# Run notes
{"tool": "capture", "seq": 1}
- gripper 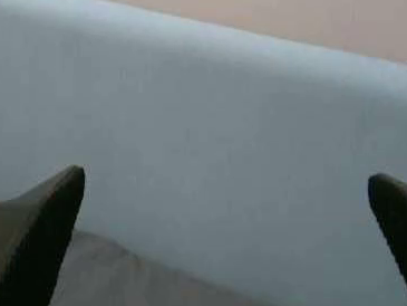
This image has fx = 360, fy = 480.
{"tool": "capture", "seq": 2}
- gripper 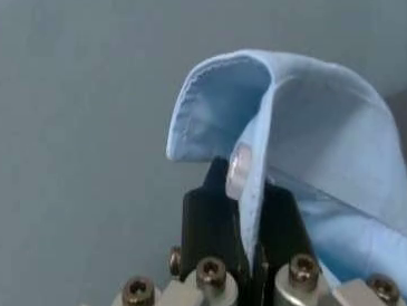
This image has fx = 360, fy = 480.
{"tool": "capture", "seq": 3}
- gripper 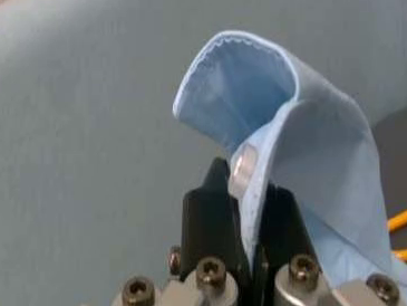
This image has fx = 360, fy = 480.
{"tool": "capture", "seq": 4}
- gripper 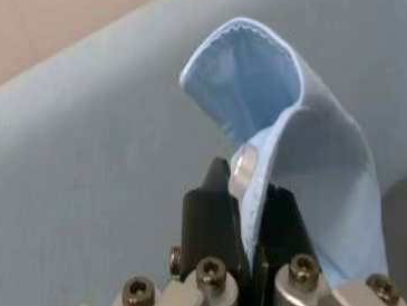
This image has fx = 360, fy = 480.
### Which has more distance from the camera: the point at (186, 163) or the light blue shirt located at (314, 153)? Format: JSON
{"estimate": "point at (186, 163)"}

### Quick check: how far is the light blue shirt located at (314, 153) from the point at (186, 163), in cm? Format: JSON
{"estimate_cm": 32.4}

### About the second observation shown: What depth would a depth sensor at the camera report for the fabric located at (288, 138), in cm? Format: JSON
{"estimate_cm": 13.7}

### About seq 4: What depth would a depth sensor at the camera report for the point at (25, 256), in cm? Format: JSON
{"estimate_cm": 38.1}

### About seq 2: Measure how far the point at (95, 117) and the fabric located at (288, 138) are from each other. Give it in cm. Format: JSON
{"estimate_cm": 30.8}

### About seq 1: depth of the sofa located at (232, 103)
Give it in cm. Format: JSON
{"estimate_cm": 57.7}

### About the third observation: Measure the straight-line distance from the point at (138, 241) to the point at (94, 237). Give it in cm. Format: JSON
{"estimate_cm": 6.0}

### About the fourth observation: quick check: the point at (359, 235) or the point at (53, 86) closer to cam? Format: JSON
{"estimate": "point at (359, 235)"}

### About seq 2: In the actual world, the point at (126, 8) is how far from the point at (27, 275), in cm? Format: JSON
{"estimate_cm": 24.5}

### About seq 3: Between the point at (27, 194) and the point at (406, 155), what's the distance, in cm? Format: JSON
{"estimate_cm": 53.2}

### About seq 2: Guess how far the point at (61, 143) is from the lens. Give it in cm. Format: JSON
{"estimate_cm": 38.9}

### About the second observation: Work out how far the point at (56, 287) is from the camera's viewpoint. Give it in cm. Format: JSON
{"estimate_cm": 41.2}

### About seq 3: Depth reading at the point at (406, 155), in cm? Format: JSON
{"estimate_cm": 56.1}

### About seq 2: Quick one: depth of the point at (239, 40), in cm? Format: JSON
{"estimate_cm": 48.5}

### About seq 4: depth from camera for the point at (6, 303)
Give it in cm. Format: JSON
{"estimate_cm": 37.9}

